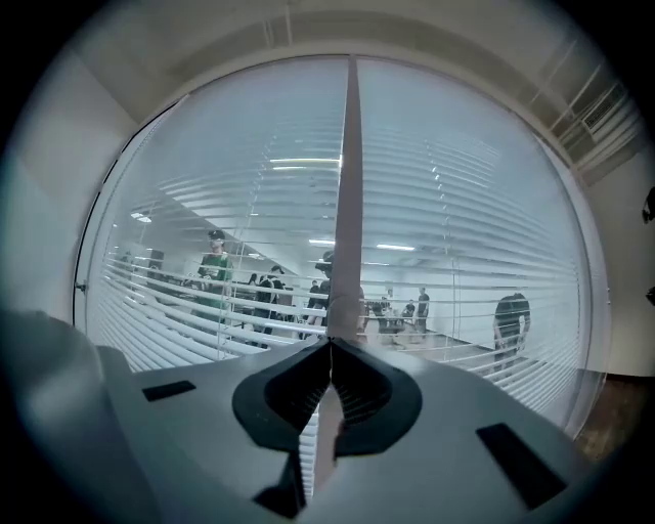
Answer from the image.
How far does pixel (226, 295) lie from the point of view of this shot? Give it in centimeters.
18.9 cm.
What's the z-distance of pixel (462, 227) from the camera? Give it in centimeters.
18.3 cm.
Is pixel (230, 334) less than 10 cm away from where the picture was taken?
No.
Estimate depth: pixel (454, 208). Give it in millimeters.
192 mm.
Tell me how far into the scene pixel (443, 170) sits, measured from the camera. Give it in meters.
0.209 m.
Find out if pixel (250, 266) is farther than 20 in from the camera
No.
